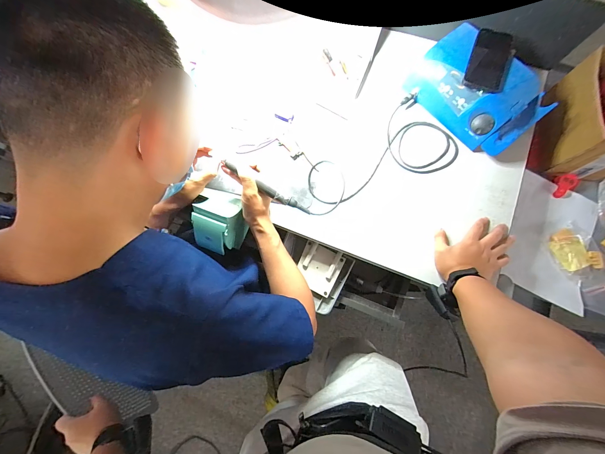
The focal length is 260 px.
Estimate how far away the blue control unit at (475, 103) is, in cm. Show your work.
Opposite edges: (430, 47), (525, 131)
True size: about 28.7 cm
Apparent size = sqrt((525 - 430)^2 + (131 - 47)^2) = 127 px
Depth = focal length * true size / apparent size = 260 * 28.7 / 127 = 58.8 cm
